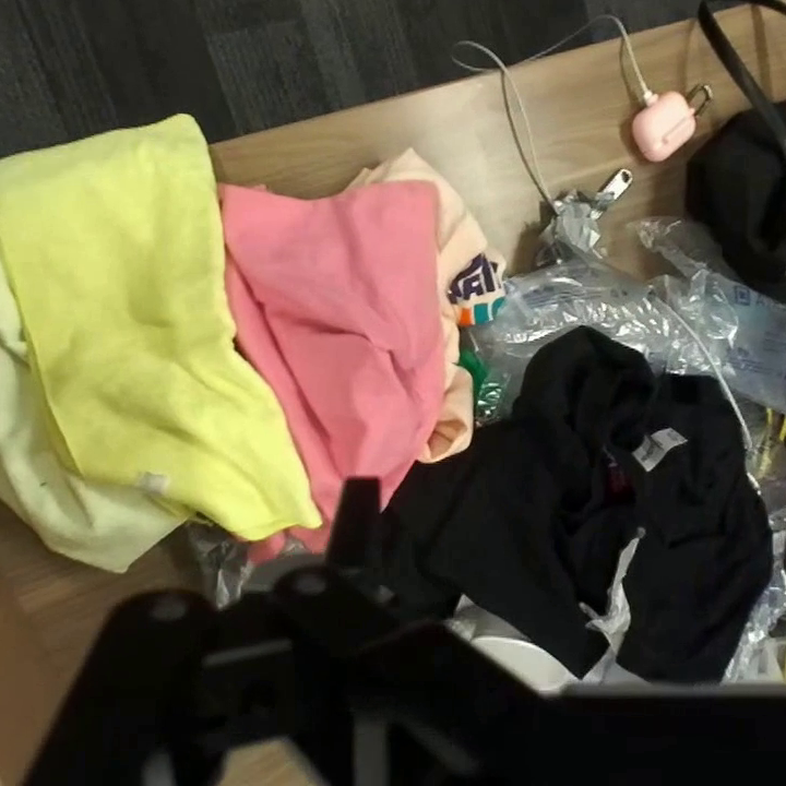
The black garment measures 25.0 centimeters across.
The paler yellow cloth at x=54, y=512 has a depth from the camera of 56.1 centimeters.
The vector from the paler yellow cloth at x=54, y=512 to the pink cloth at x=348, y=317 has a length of 24.7 centimeters.
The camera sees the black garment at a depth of 63.8 centimeters.
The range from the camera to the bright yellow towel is 58.3 centimeters.
